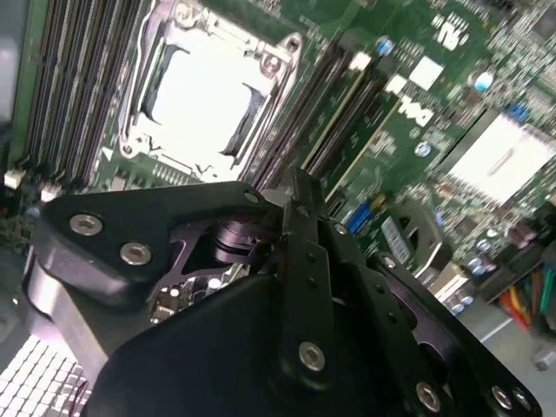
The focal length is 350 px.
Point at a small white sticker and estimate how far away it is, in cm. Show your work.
Pixel: (427, 69)
Edges: (417, 66), (436, 80)
Size in pixels = sqrt((436 - 417)**2 + (80 - 66)**2) = 24 px
Real size ~ 1.3 cm
Distance from the camera = focal length * real size / size in pixels = 350 * 1.3 / 24 = 19.0 cm
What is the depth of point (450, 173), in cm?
19.6
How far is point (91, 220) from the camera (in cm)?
7.5
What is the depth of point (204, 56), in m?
0.167
